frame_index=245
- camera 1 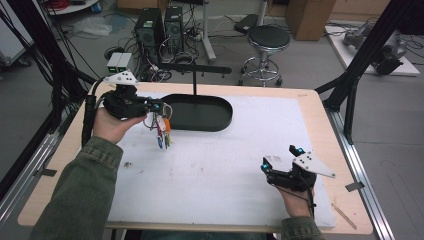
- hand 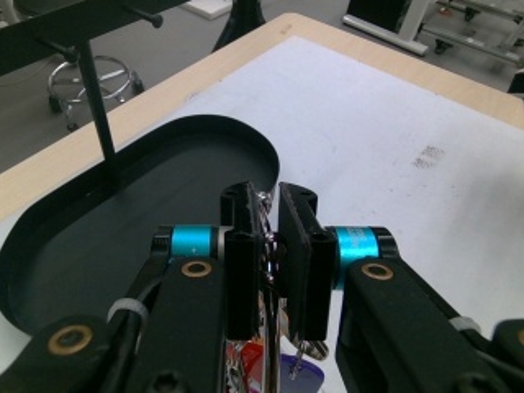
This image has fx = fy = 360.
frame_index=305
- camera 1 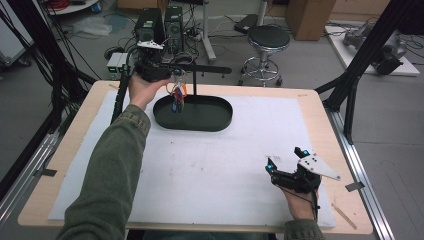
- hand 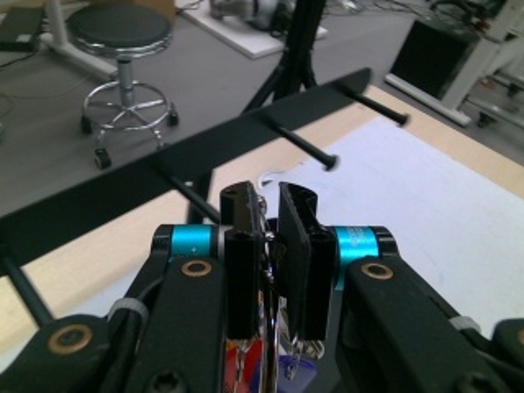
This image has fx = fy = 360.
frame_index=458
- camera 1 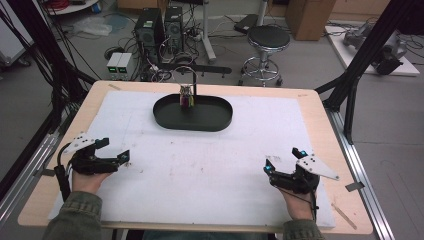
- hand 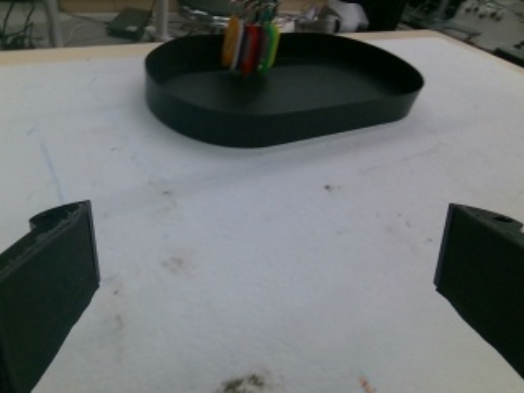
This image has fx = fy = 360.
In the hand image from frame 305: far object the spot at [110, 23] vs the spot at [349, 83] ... the spot at [110, 23]
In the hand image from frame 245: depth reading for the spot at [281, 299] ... 0.093 meters
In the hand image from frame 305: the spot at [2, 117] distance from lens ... 1.300 meters
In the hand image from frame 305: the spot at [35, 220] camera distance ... 0.115 meters
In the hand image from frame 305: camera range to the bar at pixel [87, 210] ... 0.129 meters
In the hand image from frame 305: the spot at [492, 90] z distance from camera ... 2.201 meters
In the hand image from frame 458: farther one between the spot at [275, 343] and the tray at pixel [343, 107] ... the tray at pixel [343, 107]
